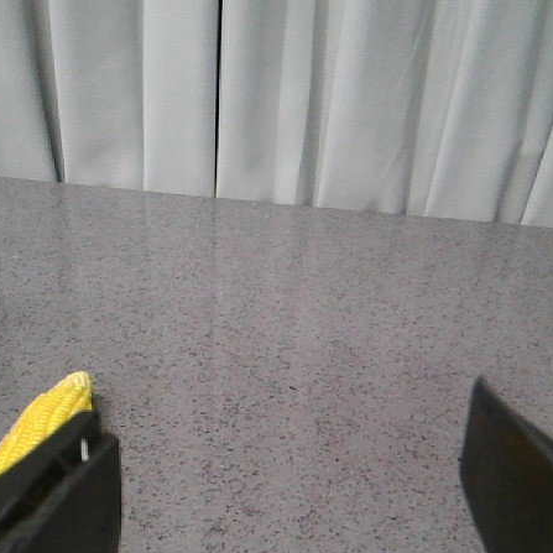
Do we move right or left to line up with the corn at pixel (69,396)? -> It's left for the corn at pixel (69,396).
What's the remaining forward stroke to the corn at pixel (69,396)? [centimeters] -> Roughly 23.2 cm ahead of the tips.
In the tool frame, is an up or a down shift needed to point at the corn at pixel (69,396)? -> Shift down.
